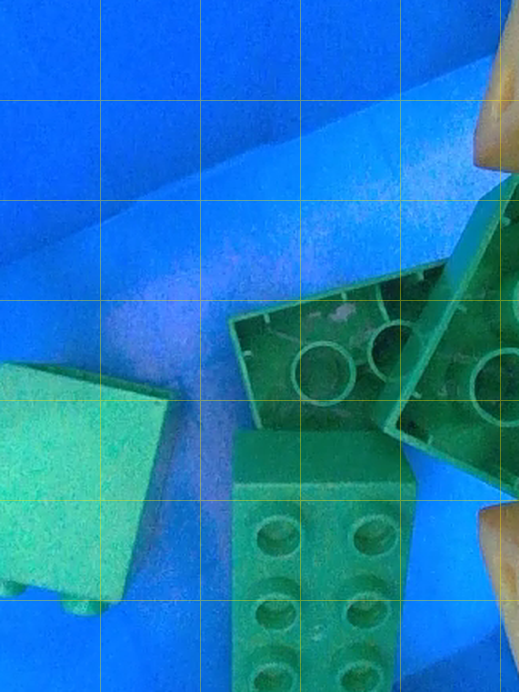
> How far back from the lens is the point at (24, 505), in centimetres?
Around 11.1 cm
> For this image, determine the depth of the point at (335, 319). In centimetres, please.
Around 13.0 cm
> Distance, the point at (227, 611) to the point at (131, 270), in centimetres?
Around 8.0 cm
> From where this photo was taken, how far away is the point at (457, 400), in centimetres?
Around 10.5 cm
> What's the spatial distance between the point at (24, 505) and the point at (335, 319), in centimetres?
Around 6.9 cm
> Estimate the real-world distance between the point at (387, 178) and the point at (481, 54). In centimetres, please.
Around 3.6 cm
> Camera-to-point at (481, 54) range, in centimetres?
Around 14.4 cm
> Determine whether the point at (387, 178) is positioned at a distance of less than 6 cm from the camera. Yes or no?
No
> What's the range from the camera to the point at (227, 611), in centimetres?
Around 14.0 cm
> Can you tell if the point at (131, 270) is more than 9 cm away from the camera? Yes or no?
Yes
